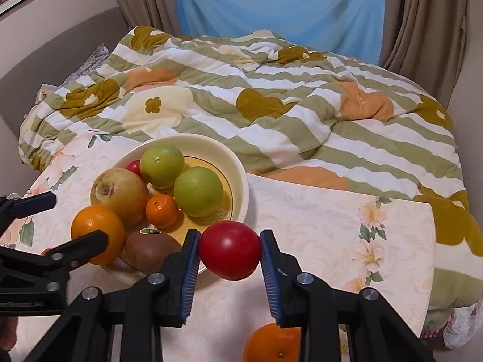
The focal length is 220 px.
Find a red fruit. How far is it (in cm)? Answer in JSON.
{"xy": [231, 249], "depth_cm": 9.9}
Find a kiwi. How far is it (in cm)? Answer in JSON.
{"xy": [146, 247], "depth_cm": 18.0}
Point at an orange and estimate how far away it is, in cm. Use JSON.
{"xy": [271, 350], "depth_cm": 12.7}
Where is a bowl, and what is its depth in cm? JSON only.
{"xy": [205, 151], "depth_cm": 28.8}
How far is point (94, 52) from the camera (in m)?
1.10
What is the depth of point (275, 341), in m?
0.13
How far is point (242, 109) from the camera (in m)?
0.63
